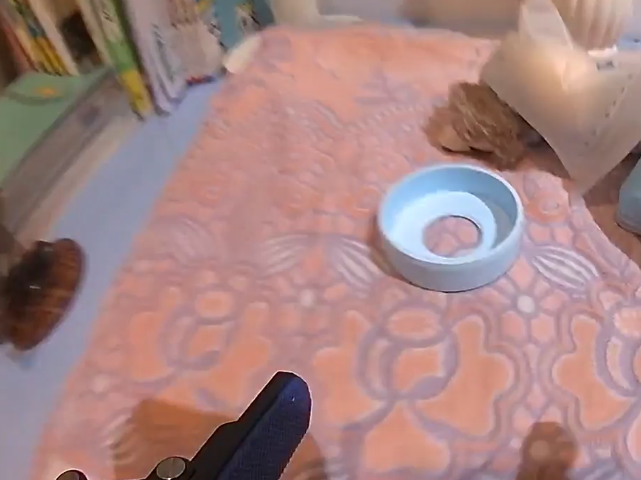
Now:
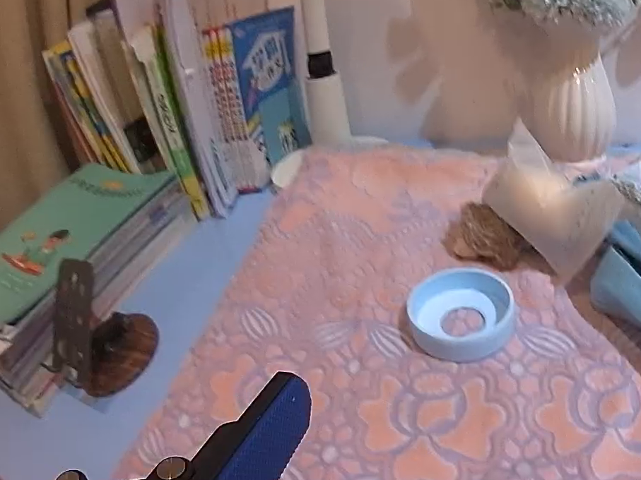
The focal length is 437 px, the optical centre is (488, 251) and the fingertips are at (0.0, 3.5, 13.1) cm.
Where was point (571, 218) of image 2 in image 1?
[599, 106]
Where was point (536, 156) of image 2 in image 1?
[556, 26]
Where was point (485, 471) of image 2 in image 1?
[489, 454]
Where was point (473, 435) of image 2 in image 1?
[470, 399]
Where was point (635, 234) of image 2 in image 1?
out of view
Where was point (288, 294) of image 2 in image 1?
[227, 201]
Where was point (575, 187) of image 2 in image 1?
[603, 70]
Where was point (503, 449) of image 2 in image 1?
[512, 420]
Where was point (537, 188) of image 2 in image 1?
[558, 65]
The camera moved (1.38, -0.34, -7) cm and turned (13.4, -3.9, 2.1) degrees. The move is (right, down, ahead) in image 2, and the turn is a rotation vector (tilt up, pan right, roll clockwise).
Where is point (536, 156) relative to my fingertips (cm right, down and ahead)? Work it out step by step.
Same point in image 1: (556, 26)
Lens distortion: too large to triangulate
Estimated depth ≈ 29.1 cm
Right of the camera ≈ 3.2 cm
Down from the camera ≈ -6.5 cm
From the fingertips = (right, down, depth) − fingertips = (3.2, -6.5, 29.1) − (0.0, 3.5, 13.1) = (3.2, -10.0, 16.0) cm
If I closed now, would that point be between the fingertips? no
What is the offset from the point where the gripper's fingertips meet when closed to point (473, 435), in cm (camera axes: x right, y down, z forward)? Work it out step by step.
Same point in image 1: (470, 399)
Lens distortion: too large to triangulate
Estimated depth ≈ 21.0 cm
Right of the camera ≈ -0.8 cm
Down from the camera ≈ 9.4 cm
From the fingertips = (right, down, depth) − fingertips = (-0.8, 9.4, 21.0) − (0.0, 3.5, 13.1) = (-0.8, 5.9, 7.9) cm
If I closed now, would that point be between the fingertips? no
